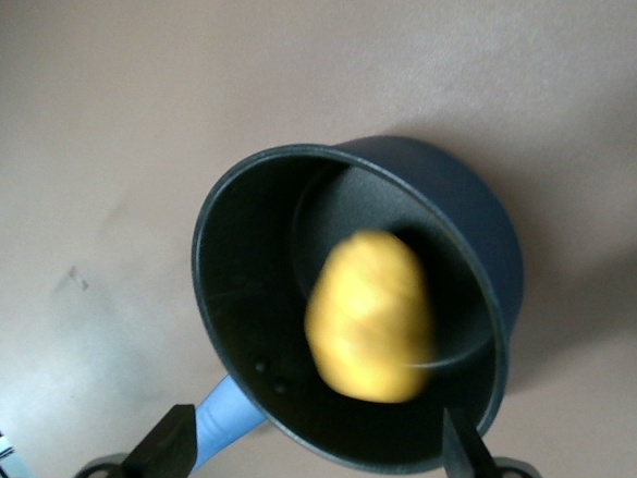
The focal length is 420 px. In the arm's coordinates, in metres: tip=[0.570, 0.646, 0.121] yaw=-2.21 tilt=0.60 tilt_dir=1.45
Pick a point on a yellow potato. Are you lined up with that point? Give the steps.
Yellow potato: pixel (368, 326)
Spot straight below the gripper: (398, 331)
Offset right in the image: about -0.014 m
Offset up in the image: about 0.003 m
Image right, in the arm's axes = (cos(yaw), sin(yaw)) = (cos(-2.21), sin(-2.21)) = (-0.597, -0.803)
Image up, in the arm's axes = (-sin(yaw), cos(yaw)) = (0.803, -0.597)
Move = offset right * image right + offset up * image up = -0.014 * (-0.597, -0.803) + 0.003 * (0.803, -0.597) = (0.011, 0.009) m
Target = tip + move = (0.570, 0.646) + (0.011, 0.009) = (0.581, 0.655) m
Distance to move = sqrt(0.011^2 + 0.009^2) = 0.014 m
Lined up (within 0.02 m)? 0.014 < 0.02, so yes
